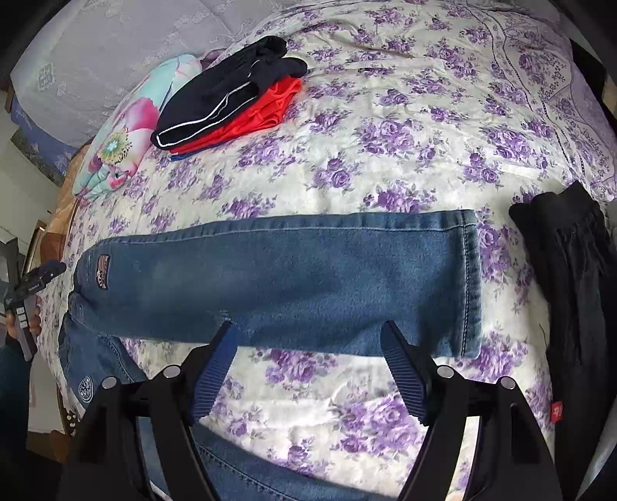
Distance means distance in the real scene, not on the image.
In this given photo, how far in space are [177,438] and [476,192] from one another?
26.9 centimetres

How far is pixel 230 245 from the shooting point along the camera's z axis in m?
0.235

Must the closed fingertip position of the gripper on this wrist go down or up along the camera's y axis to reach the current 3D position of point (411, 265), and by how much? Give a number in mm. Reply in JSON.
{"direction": "up", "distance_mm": 34}

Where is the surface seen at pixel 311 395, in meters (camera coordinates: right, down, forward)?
(0.001, 0.106, 0.166)

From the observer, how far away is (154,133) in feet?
0.985

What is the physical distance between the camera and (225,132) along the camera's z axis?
308 mm

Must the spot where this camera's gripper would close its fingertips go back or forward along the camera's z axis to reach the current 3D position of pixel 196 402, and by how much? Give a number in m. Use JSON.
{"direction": "back", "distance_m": 0.066}

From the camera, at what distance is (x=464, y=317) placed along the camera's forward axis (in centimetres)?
14.3

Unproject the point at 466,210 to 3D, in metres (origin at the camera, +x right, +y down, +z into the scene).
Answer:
(0.136, -0.045, 0.172)

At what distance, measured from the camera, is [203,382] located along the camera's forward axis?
0.235 ft

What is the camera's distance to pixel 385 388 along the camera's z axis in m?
0.153

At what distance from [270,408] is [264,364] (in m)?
0.039

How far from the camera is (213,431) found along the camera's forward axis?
0.172 meters

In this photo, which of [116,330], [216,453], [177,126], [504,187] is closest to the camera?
[216,453]

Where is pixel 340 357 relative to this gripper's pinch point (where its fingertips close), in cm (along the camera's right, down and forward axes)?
(2.2, 3.7, 4.4)

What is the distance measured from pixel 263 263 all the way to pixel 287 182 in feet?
0.314

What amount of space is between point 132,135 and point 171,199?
251 mm

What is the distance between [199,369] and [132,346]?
277 millimetres

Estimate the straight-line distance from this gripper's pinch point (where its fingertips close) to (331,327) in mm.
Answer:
53

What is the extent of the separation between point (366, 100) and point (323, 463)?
0.415 metres

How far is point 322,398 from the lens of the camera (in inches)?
6.44

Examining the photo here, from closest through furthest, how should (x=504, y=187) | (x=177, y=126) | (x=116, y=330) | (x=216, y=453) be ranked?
(x=216, y=453) < (x=504, y=187) < (x=116, y=330) < (x=177, y=126)

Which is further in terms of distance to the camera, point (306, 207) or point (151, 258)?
point (151, 258)

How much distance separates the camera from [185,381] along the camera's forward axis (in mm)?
68

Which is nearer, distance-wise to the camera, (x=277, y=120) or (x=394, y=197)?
(x=394, y=197)

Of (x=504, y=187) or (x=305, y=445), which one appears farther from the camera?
(x=504, y=187)

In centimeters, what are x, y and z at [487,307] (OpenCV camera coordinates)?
(14.2, 3.6, 14.9)
